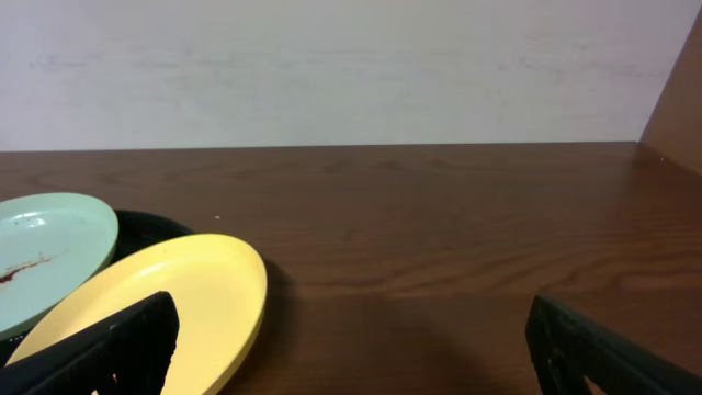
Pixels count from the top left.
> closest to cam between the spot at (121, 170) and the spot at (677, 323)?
the spot at (677, 323)
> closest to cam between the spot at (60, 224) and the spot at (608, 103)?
the spot at (60, 224)
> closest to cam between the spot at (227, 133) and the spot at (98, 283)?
the spot at (98, 283)
